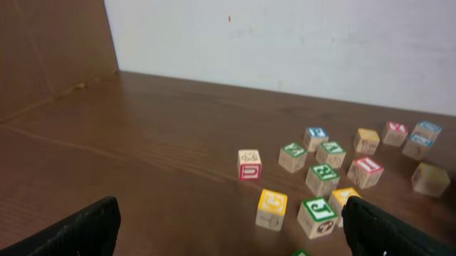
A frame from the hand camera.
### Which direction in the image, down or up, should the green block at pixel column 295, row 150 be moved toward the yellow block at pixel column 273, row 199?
Down.

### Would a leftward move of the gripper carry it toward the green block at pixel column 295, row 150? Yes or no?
No.

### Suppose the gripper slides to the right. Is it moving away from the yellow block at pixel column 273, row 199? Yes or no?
No.

